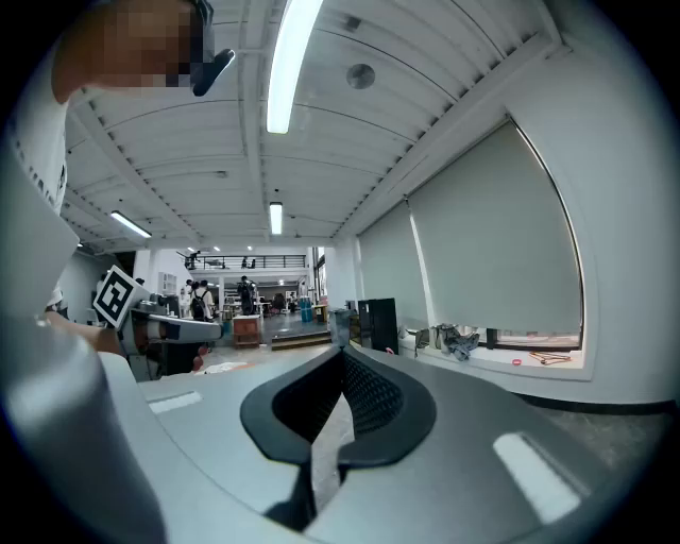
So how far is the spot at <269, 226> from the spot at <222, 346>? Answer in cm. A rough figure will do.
Close to 327 centimetres.
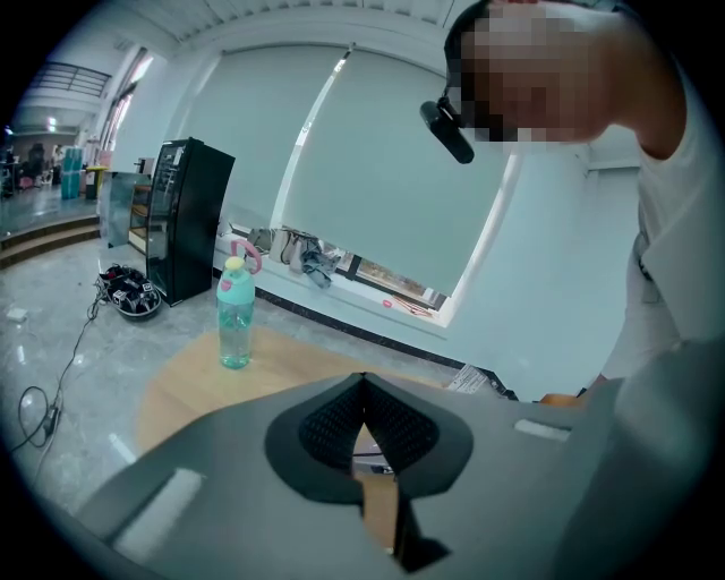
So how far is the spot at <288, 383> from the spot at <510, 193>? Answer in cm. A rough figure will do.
Close to 189 centimetres.
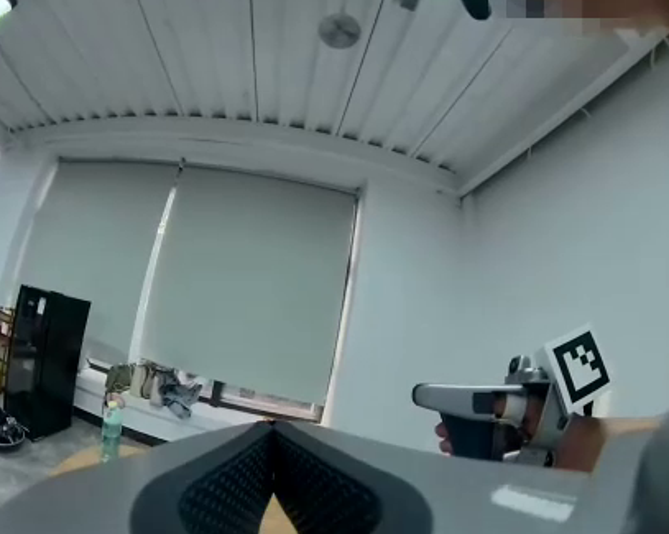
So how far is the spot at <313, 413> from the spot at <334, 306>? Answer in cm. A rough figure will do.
Close to 100 centimetres.
